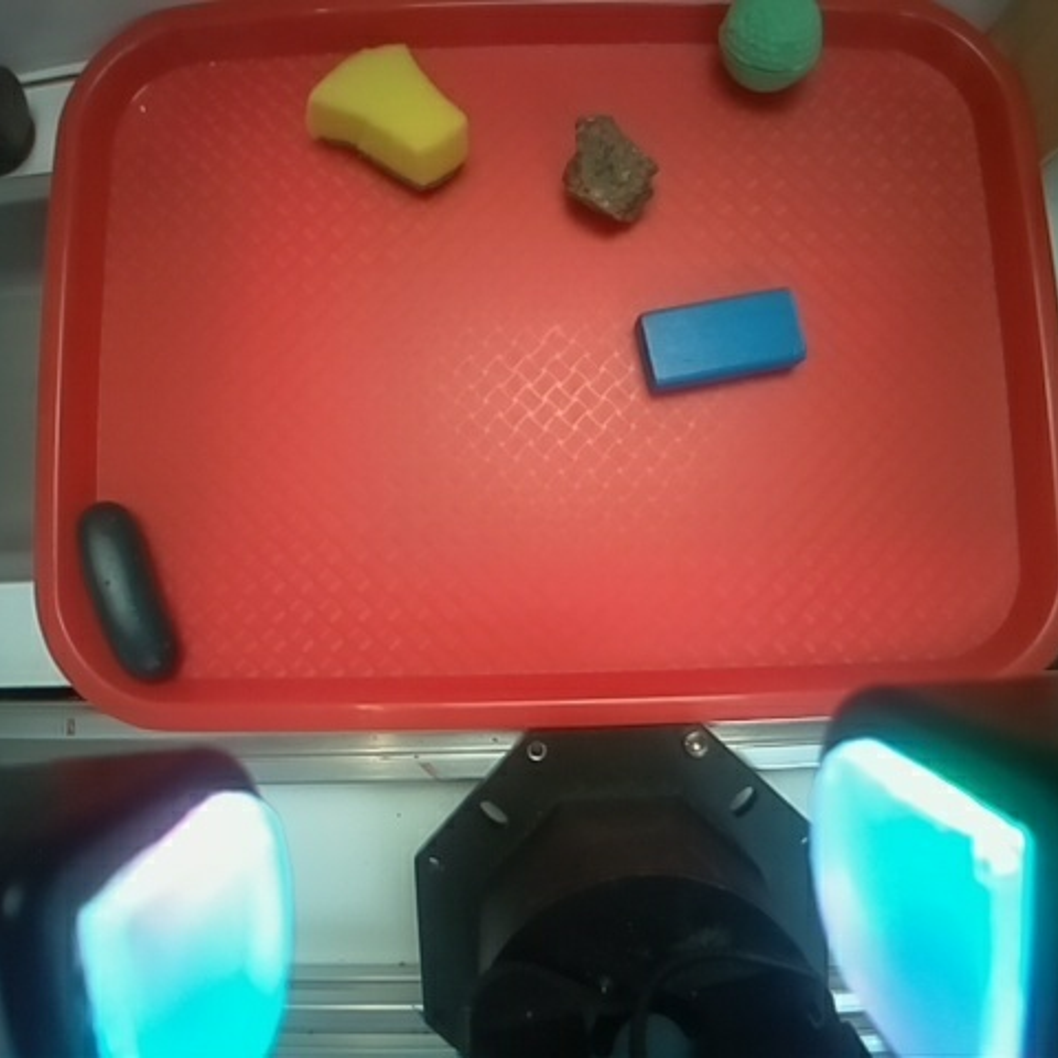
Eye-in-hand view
If you measured straight from the yellow sponge wedge at (391,117) to the dark teal capsule at (126,589) with a ruler, what would you get?
(A) 1.1 inches
(B) 2.2 inches
(C) 4.2 inches
(D) 8.3 inches
D

What distance is there between the red plastic tray at (552,549) and the green ball at (772,40)?
(A) 5.2 inches
(B) 8.6 inches
(C) 3.2 inches
(D) 14.2 inches
B

how long is the dark teal capsule
(A) 5.6 inches
(B) 2.8 inches
B

How wide should I open the fingers to get around the dark teal capsule?
(A) 4.5 inches
(B) 2.1 inches
(C) 0.5 inches
(D) 1.0 inches
D

What's the length of the vector from the small bright blue rectangular block at (721,338) to the brown rock at (611,168)?
(A) 3.1 inches
(B) 1.8 inches
(C) 5.6 inches
A

Edge to edge, how wide is the brown rock?
(A) 2.0 inches
(B) 0.9 inches
(C) 3.0 inches
(D) 1.3 inches
D

